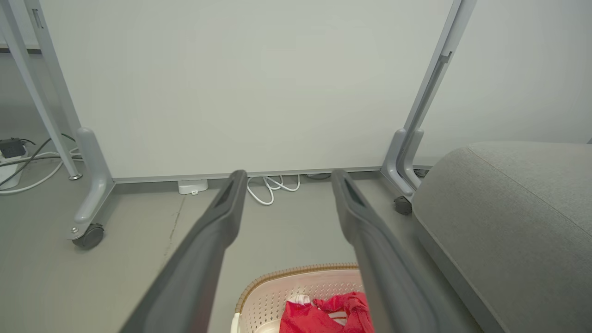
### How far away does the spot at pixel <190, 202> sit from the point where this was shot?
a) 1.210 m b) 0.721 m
b)

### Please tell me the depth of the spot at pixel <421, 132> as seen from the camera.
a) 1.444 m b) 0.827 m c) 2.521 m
b)

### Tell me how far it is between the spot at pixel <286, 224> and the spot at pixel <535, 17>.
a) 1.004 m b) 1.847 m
a)

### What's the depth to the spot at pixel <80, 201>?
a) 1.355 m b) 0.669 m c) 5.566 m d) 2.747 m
b)

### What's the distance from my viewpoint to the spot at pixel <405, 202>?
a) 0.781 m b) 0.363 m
a)

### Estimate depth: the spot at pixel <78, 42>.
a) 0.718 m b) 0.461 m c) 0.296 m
b)

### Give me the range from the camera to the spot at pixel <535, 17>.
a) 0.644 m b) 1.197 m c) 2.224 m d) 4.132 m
a)

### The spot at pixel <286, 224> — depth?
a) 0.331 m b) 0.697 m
b)

